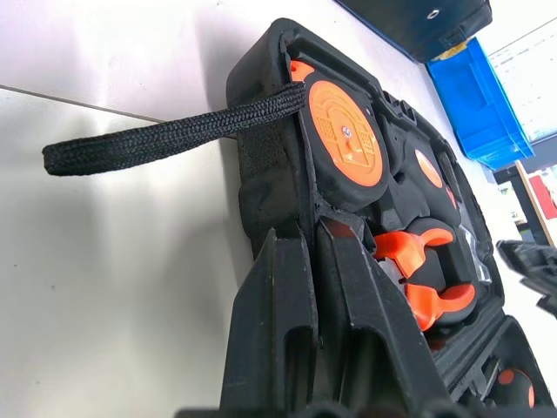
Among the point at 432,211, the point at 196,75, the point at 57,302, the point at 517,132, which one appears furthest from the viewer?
the point at 517,132

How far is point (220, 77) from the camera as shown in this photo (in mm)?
142

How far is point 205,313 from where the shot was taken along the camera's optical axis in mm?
98

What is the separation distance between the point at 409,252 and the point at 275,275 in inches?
3.56

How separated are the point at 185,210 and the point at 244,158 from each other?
1.06 inches

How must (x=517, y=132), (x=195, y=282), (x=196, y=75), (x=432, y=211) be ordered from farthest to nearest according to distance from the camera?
(x=517, y=132)
(x=432, y=211)
(x=196, y=75)
(x=195, y=282)

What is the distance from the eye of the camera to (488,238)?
0.253 metres

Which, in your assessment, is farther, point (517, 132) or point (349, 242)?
point (517, 132)

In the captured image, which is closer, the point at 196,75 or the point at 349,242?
the point at 349,242

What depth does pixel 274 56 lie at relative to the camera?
0.114m

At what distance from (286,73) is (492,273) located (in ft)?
0.681

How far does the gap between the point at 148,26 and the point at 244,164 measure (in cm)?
6.1

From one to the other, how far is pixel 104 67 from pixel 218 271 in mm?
71

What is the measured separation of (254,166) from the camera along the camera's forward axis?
0.371ft

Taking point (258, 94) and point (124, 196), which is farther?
point (258, 94)

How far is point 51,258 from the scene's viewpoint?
0.253 ft

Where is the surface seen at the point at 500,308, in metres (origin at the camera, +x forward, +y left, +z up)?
(0.214, -0.139, -0.062)

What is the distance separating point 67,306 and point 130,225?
0.025 m

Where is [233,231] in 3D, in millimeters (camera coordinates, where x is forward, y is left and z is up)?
(118, 15, -7)

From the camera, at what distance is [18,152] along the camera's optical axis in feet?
0.257

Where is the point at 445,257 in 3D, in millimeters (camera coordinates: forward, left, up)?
(190, -92, -26)

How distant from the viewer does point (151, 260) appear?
9.3cm

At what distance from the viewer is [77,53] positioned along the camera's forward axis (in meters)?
0.098
